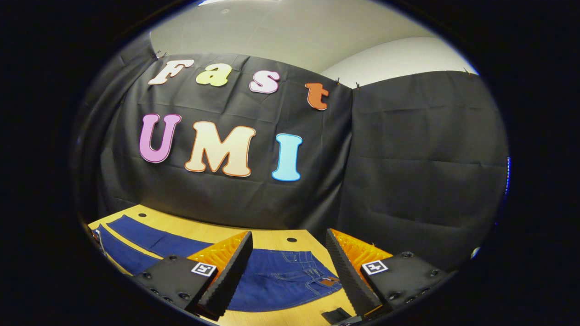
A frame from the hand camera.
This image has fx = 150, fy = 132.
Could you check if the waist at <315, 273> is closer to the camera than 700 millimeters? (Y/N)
Y.
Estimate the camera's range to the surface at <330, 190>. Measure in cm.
Approximately 96.5 centimeters.
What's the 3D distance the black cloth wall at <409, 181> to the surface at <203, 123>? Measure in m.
Approximately 1.186 meters.
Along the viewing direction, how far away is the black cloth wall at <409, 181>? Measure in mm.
Approximately 620 millimeters.
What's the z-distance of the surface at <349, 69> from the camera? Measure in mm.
Approximately 1106 millimeters.
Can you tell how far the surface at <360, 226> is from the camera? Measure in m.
Approximately 0.837 meters.
